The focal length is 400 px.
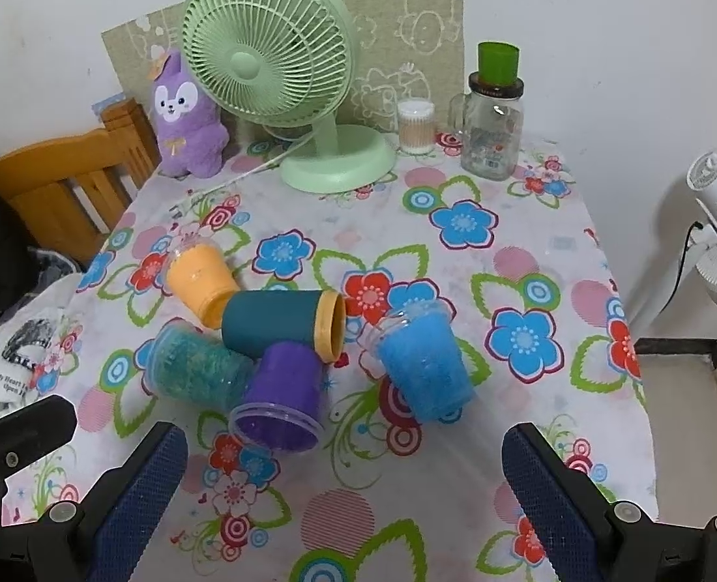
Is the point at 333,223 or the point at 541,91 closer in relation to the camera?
the point at 333,223

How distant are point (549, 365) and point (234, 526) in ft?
1.037

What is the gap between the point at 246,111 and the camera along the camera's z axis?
43.3cm

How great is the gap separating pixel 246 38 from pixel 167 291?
1.019ft

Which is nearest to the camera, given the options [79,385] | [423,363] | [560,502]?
[560,502]

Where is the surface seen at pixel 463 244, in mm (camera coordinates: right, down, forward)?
(122, -55, 453)

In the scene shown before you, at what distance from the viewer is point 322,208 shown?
521mm

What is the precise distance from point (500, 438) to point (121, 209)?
865 mm

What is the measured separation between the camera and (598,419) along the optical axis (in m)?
0.302

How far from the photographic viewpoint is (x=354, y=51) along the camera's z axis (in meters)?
0.358

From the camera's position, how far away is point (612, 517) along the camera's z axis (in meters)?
0.063

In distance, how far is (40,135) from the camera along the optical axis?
0.642 m

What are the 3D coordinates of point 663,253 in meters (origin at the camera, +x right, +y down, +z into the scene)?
(0.712, -0.100, 0.735)

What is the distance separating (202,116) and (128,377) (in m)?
0.404

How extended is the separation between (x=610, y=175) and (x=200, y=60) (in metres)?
0.698

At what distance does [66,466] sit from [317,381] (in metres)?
0.301

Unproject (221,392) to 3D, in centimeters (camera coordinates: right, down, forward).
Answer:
(-11.4, 8.4, 31.2)

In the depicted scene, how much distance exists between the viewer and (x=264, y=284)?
0.445 m

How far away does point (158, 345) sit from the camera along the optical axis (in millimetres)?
316

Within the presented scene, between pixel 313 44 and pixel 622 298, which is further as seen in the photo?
pixel 622 298

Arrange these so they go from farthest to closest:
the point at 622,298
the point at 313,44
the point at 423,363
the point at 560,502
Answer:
the point at 622,298, the point at 313,44, the point at 423,363, the point at 560,502

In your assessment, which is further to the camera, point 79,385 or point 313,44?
point 79,385

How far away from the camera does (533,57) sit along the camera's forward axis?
0.499m
